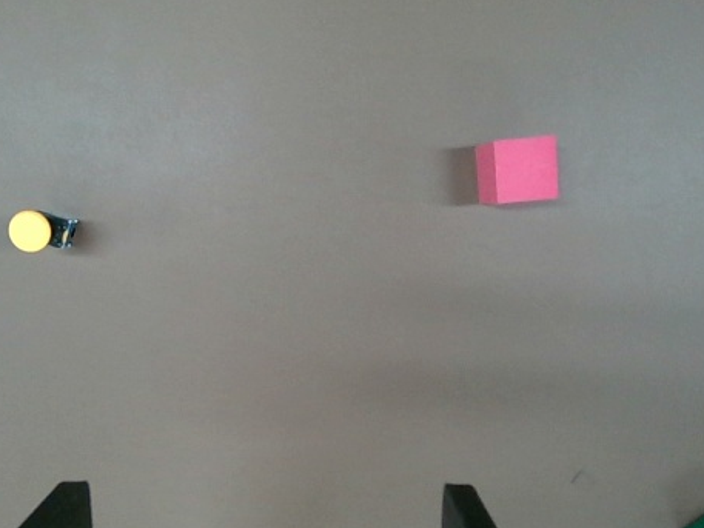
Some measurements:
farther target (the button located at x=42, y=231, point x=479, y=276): point x=479, y=276
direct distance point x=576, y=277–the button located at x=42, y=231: 21.4 in
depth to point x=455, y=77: 24.6 in
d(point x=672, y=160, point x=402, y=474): 17.4 in
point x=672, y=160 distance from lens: 25.7 in
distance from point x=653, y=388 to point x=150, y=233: 22.7 in
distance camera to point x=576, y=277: 25.9 in
